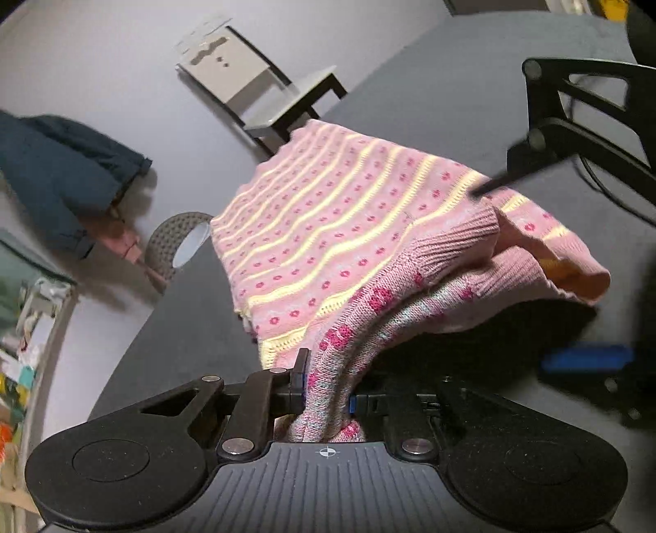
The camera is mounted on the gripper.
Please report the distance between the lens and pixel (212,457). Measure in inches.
2.3

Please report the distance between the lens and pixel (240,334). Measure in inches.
13.4

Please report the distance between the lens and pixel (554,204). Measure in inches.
7.7

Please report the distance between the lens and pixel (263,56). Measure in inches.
47.4

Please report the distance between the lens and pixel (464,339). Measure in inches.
7.3

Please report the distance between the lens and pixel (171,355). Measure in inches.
16.6

